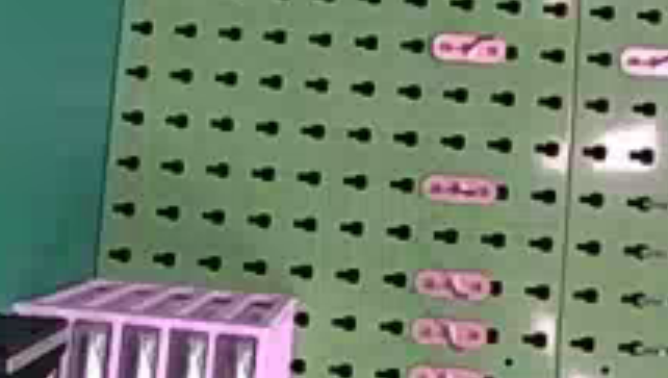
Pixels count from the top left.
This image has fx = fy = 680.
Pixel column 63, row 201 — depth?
664 millimeters.
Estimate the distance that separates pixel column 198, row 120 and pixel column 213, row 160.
47 millimeters.
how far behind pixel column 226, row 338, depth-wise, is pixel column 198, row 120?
144 millimeters.
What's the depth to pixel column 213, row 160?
733 millimeters.
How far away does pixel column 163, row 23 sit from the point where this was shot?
733 millimeters.
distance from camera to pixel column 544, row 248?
728 millimeters.
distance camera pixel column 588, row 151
705 millimeters.
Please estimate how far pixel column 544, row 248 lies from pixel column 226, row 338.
353 millimeters.
